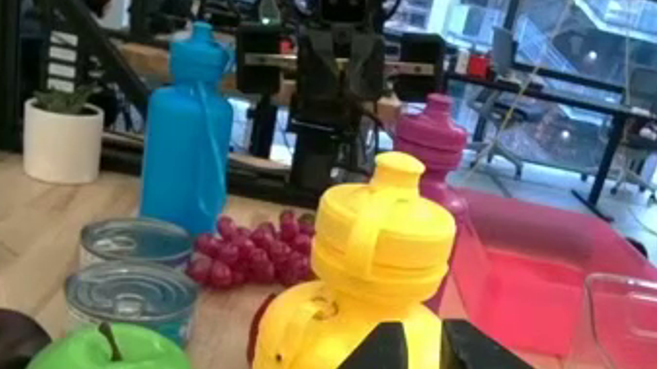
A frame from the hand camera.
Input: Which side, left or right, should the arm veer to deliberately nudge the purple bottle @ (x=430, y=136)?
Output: Right
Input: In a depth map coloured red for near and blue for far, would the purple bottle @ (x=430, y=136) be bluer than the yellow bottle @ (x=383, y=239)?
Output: Yes
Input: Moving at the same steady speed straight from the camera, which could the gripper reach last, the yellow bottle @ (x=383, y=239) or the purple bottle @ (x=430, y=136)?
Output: The purple bottle
